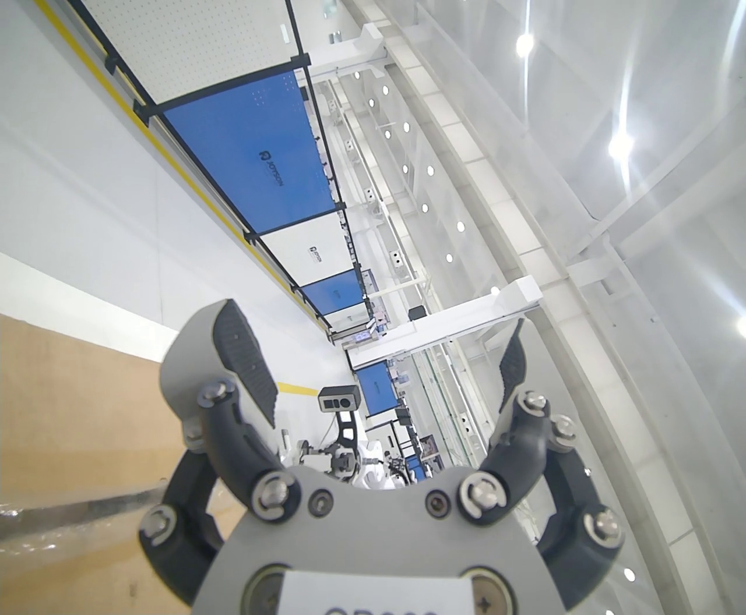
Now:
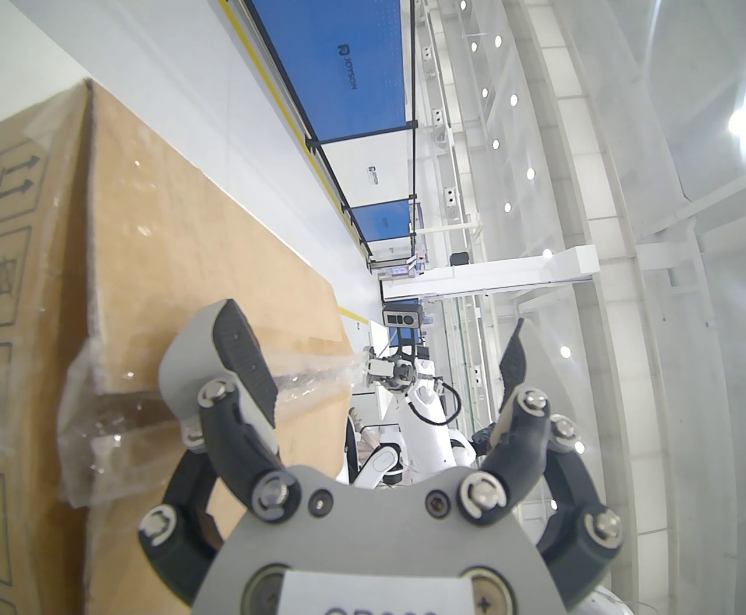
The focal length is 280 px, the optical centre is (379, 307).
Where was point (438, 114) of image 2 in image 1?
[369, 192]
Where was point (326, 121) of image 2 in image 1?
[262, 215]
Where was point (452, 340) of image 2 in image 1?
[432, 394]
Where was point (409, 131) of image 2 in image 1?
[339, 212]
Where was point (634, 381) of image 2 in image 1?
[609, 390]
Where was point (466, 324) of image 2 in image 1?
[441, 374]
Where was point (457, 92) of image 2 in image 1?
[380, 173]
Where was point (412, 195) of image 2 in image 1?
[357, 265]
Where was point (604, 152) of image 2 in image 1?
[514, 197]
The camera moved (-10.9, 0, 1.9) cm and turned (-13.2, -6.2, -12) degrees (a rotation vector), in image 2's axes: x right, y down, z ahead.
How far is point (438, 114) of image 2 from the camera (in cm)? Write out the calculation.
Same point in image 1: (369, 192)
Lens distortion: small
Corrected for the turn = (369, 192) rotated by (13.2, 6.2, 12) degrees = (435, 110)
Parallax in y = 110 − 114 = -4 px, too small to triangulate
Estimated depth ≈ 630.7 cm
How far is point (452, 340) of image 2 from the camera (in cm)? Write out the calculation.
Same point in image 1: (432, 394)
Lens distortion: small
Corrected for the turn = (432, 394) rotated by (13.2, 6.2, 12) degrees = (448, 340)
Parallax in x = 448 − 452 = -4 px, too small to triangulate
Estimated depth ≈ 724.2 cm
